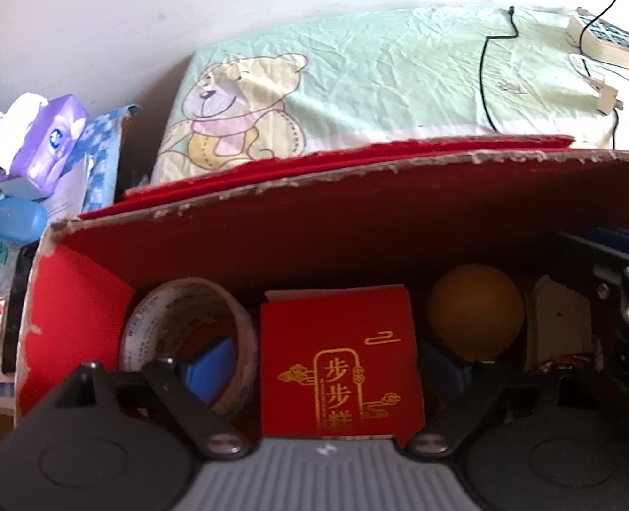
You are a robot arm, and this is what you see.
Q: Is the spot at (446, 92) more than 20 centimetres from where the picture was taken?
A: Yes
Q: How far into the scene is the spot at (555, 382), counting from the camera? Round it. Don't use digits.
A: Seven centimetres
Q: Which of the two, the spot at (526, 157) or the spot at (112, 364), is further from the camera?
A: The spot at (112, 364)
